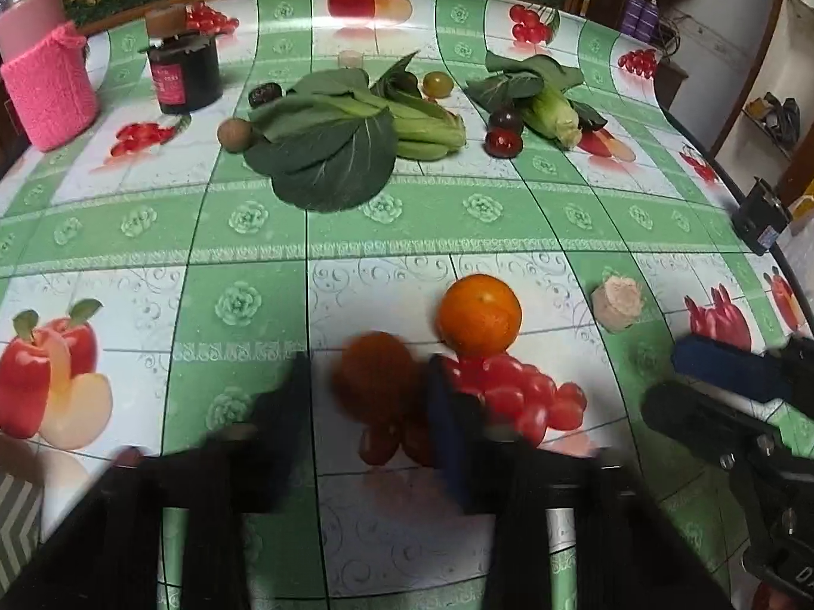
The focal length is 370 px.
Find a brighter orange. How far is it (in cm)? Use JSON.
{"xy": [478, 314], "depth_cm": 12.7}
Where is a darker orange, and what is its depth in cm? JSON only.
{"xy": [373, 385], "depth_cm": 11.0}
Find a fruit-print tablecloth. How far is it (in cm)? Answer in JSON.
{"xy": [250, 220], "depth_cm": 18.1}
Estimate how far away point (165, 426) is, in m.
0.117
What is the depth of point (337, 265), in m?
0.168
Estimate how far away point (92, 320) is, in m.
0.140
